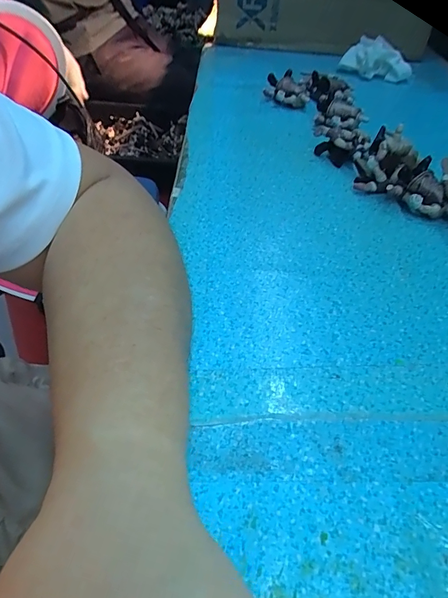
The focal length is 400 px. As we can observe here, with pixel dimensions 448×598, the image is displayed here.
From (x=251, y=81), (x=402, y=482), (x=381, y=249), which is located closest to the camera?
(x=402, y=482)

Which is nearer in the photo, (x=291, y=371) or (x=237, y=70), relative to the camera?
(x=291, y=371)

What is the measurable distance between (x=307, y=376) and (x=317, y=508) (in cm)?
7.3

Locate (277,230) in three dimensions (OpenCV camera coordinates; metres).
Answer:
(0.045, -0.058, 0.339)

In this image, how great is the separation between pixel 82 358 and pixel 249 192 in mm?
266

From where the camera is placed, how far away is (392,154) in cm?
35.3

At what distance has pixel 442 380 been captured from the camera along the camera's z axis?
0.237 m

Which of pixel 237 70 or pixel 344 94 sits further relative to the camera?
pixel 237 70

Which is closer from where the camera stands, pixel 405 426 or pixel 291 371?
pixel 405 426

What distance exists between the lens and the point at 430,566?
6.75 inches

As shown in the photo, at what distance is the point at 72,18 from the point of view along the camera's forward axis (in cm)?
102.4

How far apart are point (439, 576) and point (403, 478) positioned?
0.040m

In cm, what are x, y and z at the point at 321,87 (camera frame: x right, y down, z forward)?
(12.4, -26.9, 51.1)

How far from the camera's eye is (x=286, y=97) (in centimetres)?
51.4

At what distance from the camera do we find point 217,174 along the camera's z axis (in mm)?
402

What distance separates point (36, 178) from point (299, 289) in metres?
0.182

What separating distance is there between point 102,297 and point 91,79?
1126 mm

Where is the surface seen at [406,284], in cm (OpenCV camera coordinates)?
(13.3, -1.0, 29.3)

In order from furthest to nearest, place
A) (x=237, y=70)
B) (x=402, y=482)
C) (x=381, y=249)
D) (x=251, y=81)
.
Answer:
(x=237, y=70) → (x=251, y=81) → (x=381, y=249) → (x=402, y=482)

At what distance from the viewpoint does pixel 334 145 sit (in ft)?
1.347

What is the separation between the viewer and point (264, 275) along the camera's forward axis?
29.7cm

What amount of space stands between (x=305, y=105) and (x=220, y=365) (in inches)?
16.61

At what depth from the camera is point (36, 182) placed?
0.710 ft
